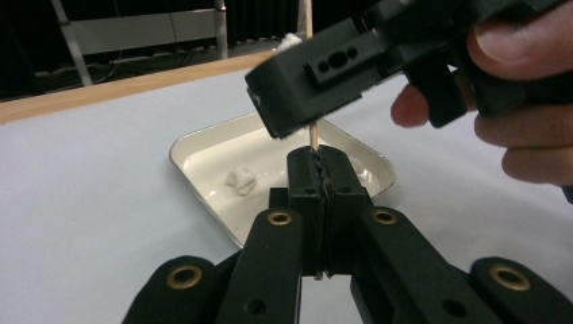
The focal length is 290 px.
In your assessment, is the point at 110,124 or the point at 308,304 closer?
the point at 308,304

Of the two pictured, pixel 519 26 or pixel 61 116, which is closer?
pixel 519 26

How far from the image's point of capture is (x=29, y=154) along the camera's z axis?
10.14 inches

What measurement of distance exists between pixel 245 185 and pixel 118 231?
9.4 cm

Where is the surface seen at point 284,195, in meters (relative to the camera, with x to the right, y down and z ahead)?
(-0.001, 0.010, 0.090)

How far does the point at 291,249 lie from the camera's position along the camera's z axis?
0.199 feet

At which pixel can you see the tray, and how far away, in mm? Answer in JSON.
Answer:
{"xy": [203, 145], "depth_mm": 273}

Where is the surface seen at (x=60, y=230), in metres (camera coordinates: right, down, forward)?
(-0.156, 0.047, 0.200)

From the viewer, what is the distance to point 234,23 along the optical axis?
211.0cm

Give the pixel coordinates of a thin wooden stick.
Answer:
(312, 137)

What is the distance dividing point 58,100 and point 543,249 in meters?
0.522

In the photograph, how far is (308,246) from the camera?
7.8cm

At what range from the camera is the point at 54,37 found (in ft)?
4.640

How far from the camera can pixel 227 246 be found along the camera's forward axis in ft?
0.653

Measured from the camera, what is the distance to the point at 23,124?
0.955 ft

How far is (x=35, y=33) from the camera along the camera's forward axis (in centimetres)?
137.1

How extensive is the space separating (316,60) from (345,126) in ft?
0.786

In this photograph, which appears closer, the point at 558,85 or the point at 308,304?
the point at 558,85

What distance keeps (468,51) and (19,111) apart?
17.76 inches
